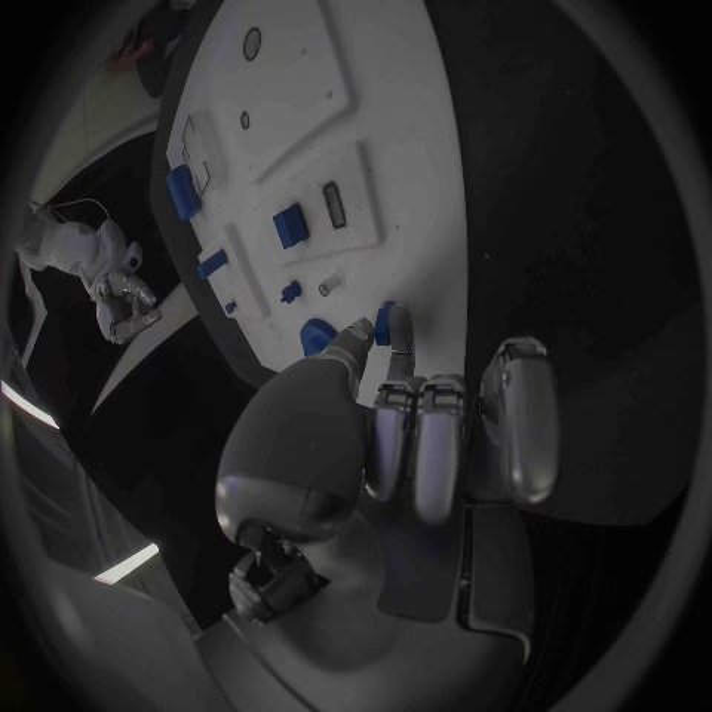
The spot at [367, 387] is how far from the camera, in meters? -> 0.225 meters or so.
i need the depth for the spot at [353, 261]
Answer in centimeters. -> I'd estimate 14.1 centimeters.
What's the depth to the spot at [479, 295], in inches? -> Roughly 4.3 inches from the viewpoint.
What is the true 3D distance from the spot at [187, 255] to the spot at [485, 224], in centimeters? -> Close to 54.3 centimeters.
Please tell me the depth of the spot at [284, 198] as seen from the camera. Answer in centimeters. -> Around 12.7 centimeters.
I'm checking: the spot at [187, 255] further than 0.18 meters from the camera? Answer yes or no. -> yes
